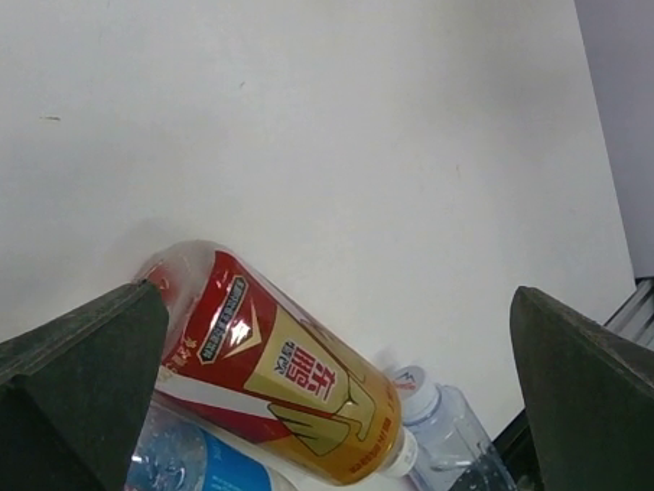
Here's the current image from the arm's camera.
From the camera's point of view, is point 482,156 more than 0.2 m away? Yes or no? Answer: Yes.
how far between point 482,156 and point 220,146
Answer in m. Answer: 0.261 m.
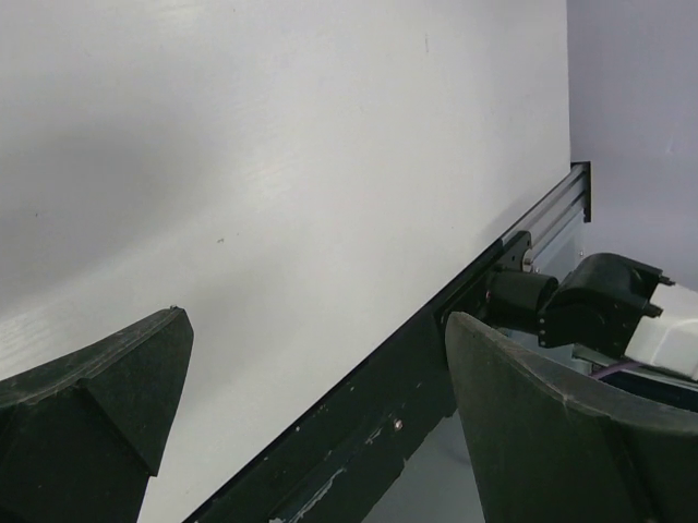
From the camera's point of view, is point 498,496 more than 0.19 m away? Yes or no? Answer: No.
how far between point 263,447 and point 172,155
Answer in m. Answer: 0.196 m.
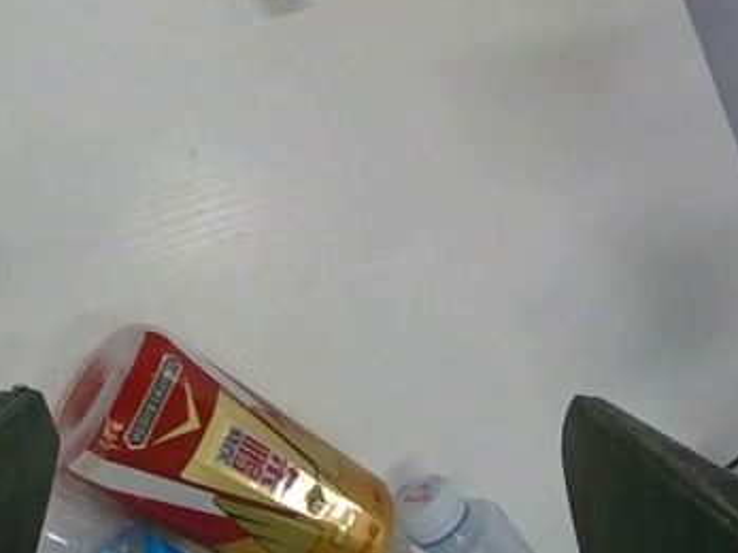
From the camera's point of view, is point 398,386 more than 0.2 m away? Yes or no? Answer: Yes.
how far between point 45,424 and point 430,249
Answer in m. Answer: 0.401 m.
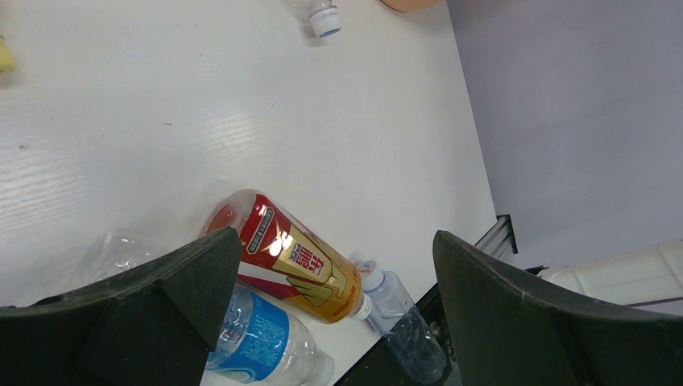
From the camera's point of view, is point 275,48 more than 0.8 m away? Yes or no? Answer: No.
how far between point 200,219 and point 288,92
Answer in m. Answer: 0.166 m.
